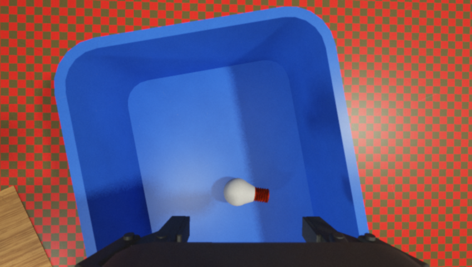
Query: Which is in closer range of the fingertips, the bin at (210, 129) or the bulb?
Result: The bulb
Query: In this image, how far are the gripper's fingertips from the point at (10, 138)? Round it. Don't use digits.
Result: Twenty-five centimetres
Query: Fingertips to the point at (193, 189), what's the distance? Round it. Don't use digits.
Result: Ten centimetres
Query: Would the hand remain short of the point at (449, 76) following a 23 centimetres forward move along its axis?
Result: Nope
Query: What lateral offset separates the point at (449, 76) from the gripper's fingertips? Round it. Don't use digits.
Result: Twenty-three centimetres right
